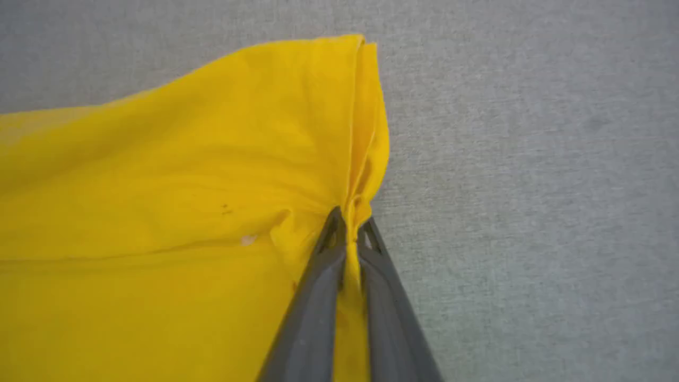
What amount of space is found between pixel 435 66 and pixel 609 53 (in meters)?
0.084

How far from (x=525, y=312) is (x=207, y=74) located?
0.163 m

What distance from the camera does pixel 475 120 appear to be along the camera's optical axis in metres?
0.118

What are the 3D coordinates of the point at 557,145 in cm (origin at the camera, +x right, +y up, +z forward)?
(9.6, 2.0, 11.4)

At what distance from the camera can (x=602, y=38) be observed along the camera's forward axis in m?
0.121

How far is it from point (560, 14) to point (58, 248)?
0.847ft

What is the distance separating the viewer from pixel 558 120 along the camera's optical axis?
0.379ft

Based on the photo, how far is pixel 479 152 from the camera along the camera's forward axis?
11.5 cm

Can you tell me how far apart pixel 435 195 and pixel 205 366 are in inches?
4.62

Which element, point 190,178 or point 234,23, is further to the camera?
point 234,23

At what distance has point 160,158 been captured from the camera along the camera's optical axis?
0.366ft

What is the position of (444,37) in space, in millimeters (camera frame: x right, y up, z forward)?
(50, 73, 125)

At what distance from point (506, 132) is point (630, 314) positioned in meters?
0.091

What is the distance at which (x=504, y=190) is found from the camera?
0.370 feet

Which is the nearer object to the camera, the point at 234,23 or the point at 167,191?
the point at 167,191

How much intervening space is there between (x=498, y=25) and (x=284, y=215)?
135 millimetres

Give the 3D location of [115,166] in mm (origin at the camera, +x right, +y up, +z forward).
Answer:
(-99, 10, 112)

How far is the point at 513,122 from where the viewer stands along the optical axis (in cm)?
11.7

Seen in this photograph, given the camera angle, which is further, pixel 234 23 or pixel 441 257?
pixel 234 23

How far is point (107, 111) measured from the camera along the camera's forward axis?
108 millimetres

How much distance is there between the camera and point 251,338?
3.86 inches
